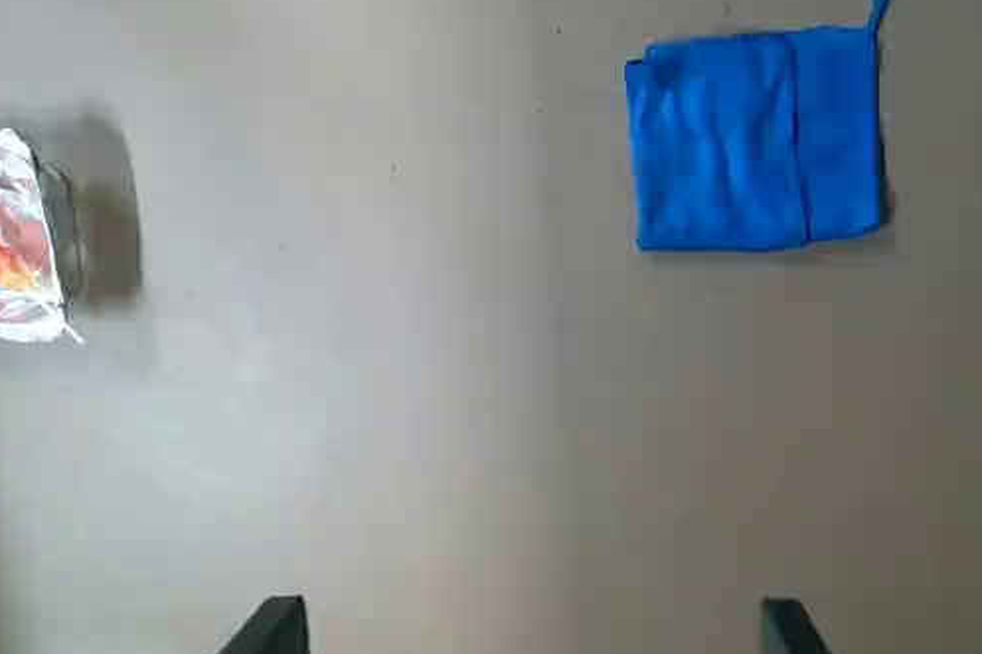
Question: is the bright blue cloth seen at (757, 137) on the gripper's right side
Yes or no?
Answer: yes

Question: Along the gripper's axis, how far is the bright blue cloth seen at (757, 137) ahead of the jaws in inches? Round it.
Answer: 16 in

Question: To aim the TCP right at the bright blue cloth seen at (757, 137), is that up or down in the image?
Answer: up

